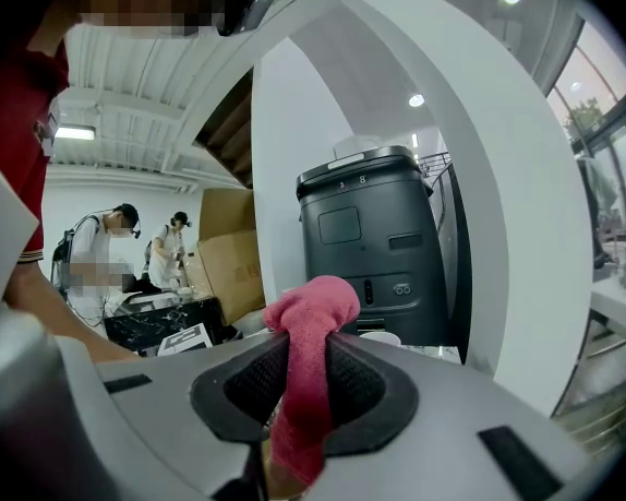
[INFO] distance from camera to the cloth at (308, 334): 94 mm.
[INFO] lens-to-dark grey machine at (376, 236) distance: 545 mm.
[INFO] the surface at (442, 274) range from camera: 497 mm.
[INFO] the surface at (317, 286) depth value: 115 mm.
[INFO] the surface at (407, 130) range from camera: 3564 mm.
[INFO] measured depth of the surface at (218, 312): 738 mm.
